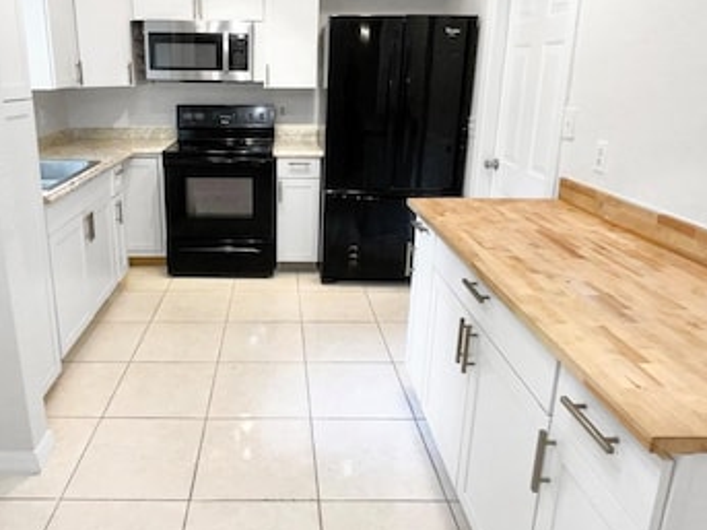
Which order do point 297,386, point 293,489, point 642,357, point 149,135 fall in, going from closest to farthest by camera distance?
point 642,357
point 293,489
point 297,386
point 149,135

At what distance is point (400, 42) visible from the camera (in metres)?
3.08

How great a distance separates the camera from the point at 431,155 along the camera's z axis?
335 cm

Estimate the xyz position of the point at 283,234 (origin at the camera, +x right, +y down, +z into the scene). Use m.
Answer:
(-0.53, -0.24, 3.64)

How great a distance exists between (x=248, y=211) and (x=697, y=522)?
9.68 feet

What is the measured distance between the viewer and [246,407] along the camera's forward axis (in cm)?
228

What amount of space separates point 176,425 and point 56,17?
244 cm

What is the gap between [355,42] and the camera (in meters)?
3.06

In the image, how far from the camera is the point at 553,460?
119cm

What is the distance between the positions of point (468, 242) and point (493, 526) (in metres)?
0.78

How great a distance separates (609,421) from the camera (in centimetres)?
101

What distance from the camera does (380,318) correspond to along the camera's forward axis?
3201 millimetres

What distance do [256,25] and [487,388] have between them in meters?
2.88

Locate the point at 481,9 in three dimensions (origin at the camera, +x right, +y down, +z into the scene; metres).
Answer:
(0.74, -1.55, 3.10)

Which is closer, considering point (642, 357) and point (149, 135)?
point (642, 357)

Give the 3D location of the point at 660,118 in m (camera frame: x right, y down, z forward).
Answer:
(0.96, -0.48, 1.78)

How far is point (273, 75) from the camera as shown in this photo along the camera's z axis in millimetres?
3462

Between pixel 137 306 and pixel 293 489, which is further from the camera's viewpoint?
pixel 137 306

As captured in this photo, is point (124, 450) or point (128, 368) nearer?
point (124, 450)

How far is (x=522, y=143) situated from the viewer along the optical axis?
2784 millimetres

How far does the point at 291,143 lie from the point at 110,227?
1.53m

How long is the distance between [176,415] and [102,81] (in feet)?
7.56

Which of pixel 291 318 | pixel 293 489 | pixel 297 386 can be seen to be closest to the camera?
pixel 293 489
